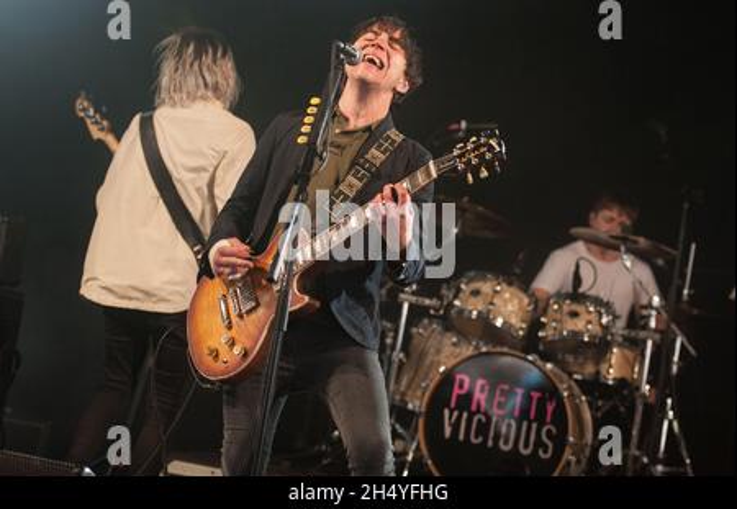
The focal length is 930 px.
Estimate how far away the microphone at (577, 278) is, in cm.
563.3
